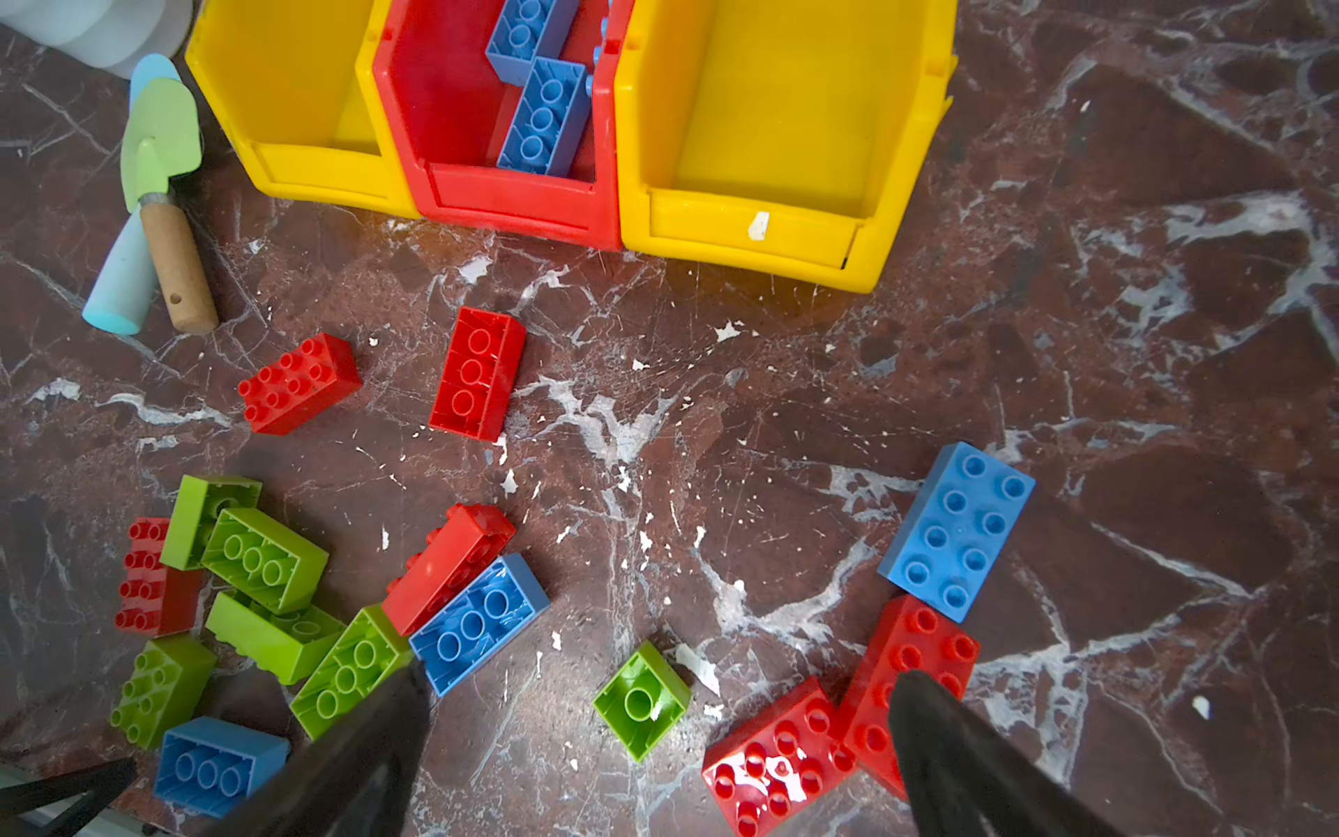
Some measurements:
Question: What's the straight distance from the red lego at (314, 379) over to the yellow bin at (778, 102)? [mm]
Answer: 298

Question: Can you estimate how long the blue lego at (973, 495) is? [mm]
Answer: 63

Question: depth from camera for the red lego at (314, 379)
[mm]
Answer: 272

